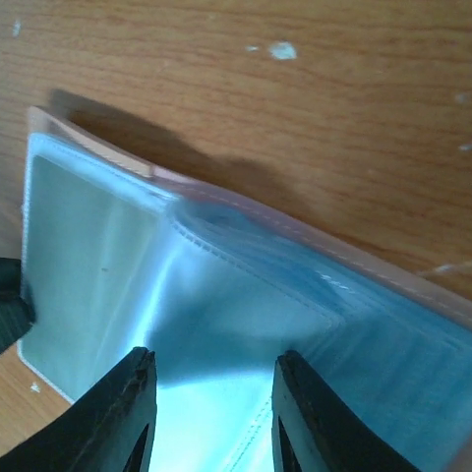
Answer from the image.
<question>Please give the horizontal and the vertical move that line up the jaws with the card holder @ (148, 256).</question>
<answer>1.9 cm left, 1.8 cm up.</answer>
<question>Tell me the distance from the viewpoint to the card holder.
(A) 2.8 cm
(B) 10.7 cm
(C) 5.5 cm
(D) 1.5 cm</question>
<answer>(B) 10.7 cm</answer>
